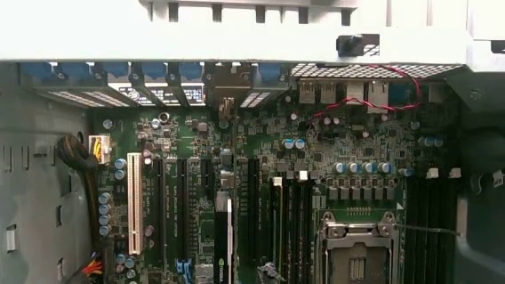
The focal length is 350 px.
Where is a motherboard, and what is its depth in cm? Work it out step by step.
Location: (294, 183)
Opposite edges: (110, 238), (407, 217)
Span in the image = √((407 − 110)² + (238 − 217)²) = 298 px
Actual span ≈ 26.7 cm
Depth = focal length × actual span ÷ span in the image = 350 × 26.7 ÷ 298 = 31.4 cm
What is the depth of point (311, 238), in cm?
31.1
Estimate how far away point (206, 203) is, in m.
0.310
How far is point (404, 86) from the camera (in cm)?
29.9
